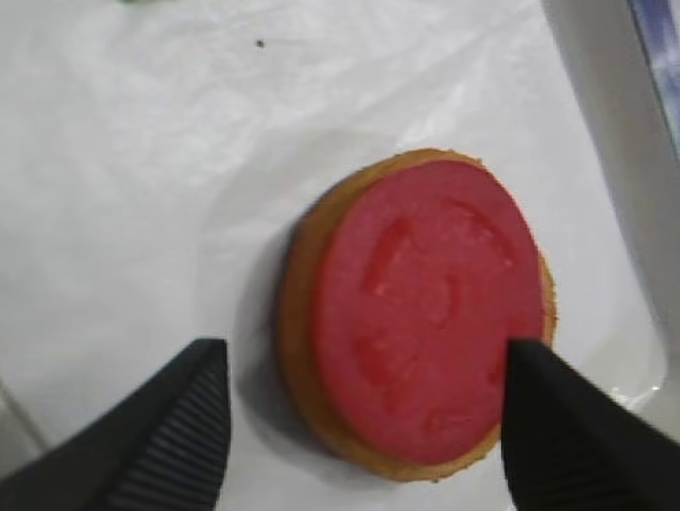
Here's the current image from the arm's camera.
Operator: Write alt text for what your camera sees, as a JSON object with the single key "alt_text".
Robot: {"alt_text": "A red disc resembling a tomato slice sits on a round brown piece on a white surface, with two dark gripper fingers near the bottom."}
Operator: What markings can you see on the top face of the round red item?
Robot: Darker red, curved seed-pocket-like marks.
Operator: How far away does pixel 130,237 sit from the point where this was shot? A rough figure will do. Write numbers in words.
Robot: One hundred sixty-five millimetres.
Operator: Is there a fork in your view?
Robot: No, there isn't.
Operator: Say the depth of the tomato slice at 426,305. A rough figure will do. Write numbers in words.
Robot: One hundred eighty-three millimetres.
Operator: Identify the one closer to the camera: pixel 652,508 or pixel 423,97.
Robot: Pixel 652,508.
Operator: Where along the depth axis is pixel 302,272, counting from the camera? A rough figure will do. Write numbers in words.
Robot: One hundred seventy-three millimetres.
